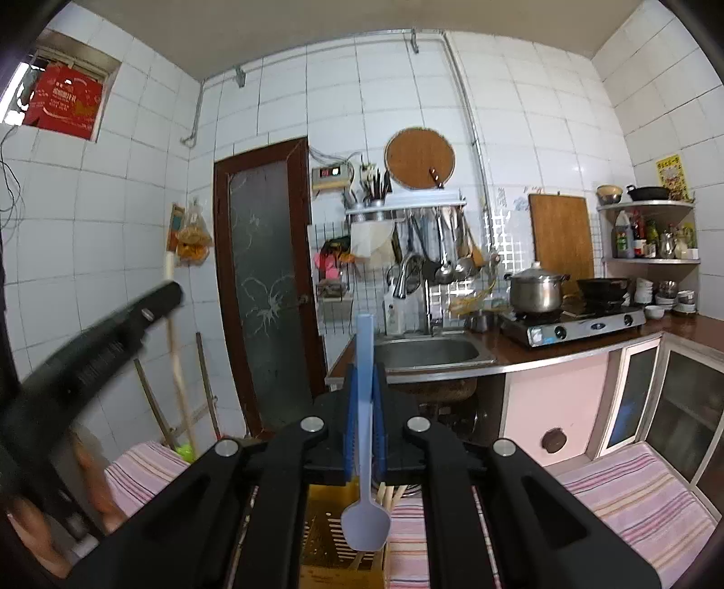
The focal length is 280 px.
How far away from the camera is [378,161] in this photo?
4.447ft

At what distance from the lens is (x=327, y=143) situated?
1.38m

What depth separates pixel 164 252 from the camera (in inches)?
53.30

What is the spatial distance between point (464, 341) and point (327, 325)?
0.72 metres

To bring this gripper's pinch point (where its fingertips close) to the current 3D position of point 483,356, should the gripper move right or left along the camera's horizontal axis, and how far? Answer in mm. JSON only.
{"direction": "right", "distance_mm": 430}

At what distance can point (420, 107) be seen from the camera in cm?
128.7

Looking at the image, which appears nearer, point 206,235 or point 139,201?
point 139,201

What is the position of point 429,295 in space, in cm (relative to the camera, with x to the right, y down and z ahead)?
(32.0, -1.2, 133.0)

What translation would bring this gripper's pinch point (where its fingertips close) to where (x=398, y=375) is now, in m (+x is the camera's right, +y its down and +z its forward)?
(0.113, 0.216, 0.747)

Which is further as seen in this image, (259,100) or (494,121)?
(259,100)

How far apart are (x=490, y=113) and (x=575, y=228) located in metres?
0.83

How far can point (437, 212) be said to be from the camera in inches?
51.52

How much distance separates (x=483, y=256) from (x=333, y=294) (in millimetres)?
761

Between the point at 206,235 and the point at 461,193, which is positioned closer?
the point at 461,193

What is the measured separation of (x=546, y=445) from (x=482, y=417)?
1.139 ft

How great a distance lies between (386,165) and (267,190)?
0.70 metres

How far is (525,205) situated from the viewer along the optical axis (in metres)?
1.28

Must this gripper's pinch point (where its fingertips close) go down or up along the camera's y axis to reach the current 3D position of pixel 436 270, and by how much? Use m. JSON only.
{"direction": "up", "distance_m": 0.160}

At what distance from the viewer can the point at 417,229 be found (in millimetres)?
1309

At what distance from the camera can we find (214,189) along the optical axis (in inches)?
59.23

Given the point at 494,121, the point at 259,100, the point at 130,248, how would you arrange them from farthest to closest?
1. the point at 259,100
2. the point at 494,121
3. the point at 130,248

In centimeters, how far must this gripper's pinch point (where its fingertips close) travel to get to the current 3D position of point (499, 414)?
97.5

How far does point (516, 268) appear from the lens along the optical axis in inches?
51.82

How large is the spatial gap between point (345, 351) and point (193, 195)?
4.700 ft

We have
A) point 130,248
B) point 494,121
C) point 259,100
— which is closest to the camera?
point 130,248

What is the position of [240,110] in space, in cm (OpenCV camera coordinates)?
(-81.8, -124.9, 141.9)

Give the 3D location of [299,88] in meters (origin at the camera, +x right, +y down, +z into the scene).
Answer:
(-0.400, -1.310, 1.356)
